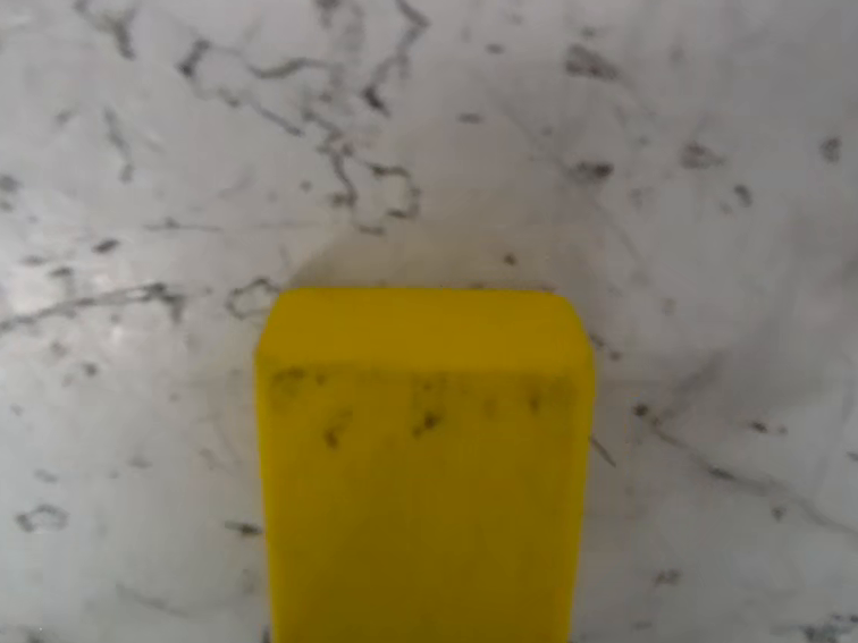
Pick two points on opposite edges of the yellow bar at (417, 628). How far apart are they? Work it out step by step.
True size ~ 2.9 cm
Edge pixels: (272, 628), (568, 628)
Apparent size = 568 - 272 = 296 px
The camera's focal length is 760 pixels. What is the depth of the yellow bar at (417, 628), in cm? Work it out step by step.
Depth = focal length * true size / apparent size = 760 * 2.9 / 296 = 7.4 cm
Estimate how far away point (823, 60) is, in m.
0.072
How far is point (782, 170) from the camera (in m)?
0.076
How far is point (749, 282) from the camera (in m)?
0.080
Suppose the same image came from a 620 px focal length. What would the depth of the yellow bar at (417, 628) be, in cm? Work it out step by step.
Depth = focal length * true size / apparent size = 620 * 2.9 / 296 = 6.1 cm
